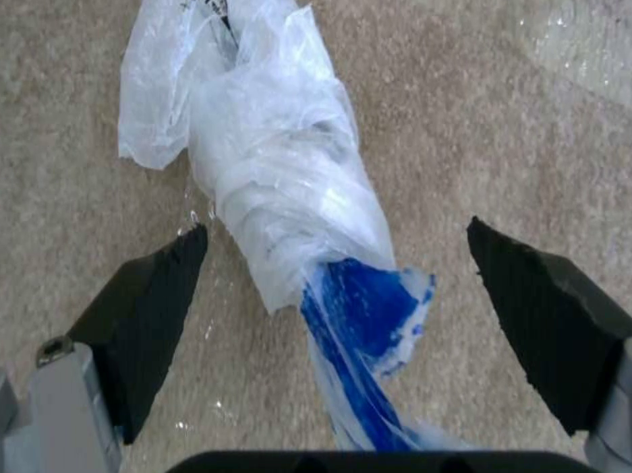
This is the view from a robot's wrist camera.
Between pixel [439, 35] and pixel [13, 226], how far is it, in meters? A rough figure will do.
0.21 meters.
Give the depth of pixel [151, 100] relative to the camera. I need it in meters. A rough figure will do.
0.12 meters.
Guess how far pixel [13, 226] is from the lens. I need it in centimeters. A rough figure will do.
13 centimeters.
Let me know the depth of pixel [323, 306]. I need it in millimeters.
112 millimeters.
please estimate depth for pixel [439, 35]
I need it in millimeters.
177 millimeters.
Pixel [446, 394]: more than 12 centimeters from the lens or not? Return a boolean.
True
